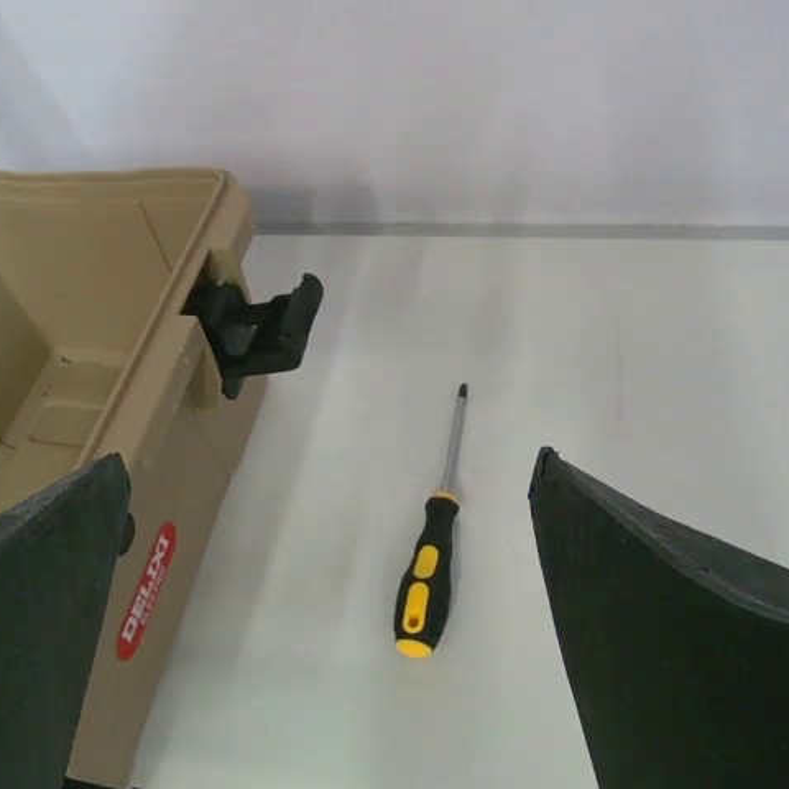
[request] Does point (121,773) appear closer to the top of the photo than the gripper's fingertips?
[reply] No
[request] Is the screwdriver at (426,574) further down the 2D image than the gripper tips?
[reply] Yes
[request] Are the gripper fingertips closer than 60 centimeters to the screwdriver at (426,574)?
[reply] Yes
